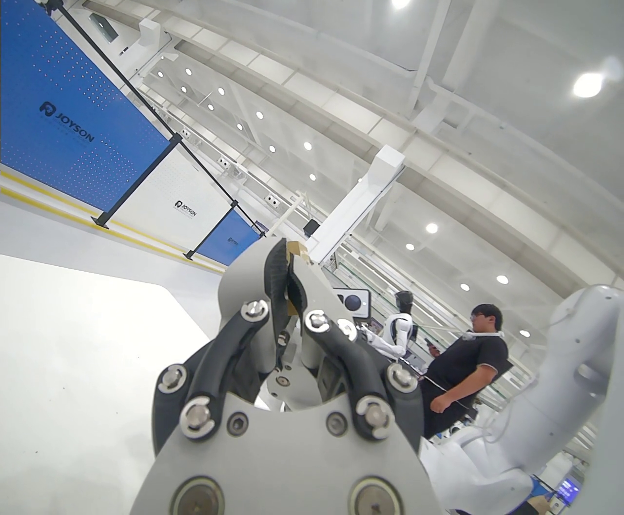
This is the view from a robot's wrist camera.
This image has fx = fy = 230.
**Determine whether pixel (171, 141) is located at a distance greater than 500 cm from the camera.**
no

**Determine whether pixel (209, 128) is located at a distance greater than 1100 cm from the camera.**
no

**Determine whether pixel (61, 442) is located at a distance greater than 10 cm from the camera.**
yes

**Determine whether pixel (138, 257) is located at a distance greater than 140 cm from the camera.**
yes

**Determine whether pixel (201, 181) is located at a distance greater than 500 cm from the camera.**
no

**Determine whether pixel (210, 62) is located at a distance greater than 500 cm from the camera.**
yes

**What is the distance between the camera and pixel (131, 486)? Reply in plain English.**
I'd say 23 cm.

